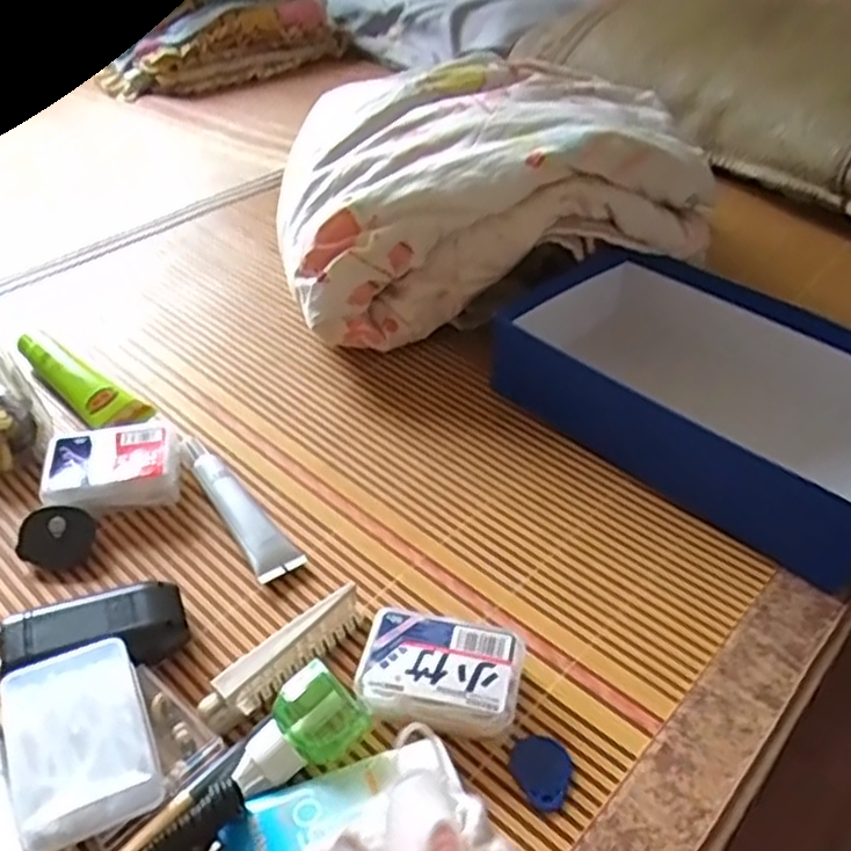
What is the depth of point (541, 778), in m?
0.40
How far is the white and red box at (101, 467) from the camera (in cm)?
54.7
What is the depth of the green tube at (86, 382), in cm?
62.3
